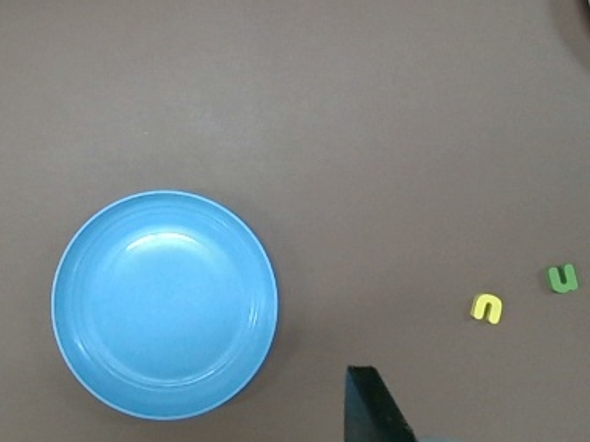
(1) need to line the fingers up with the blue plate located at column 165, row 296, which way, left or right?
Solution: My answer: left.
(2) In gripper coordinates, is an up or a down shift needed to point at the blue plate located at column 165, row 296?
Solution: The gripper should go down.
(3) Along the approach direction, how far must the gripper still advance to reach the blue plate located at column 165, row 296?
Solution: About 370 mm along the axis.
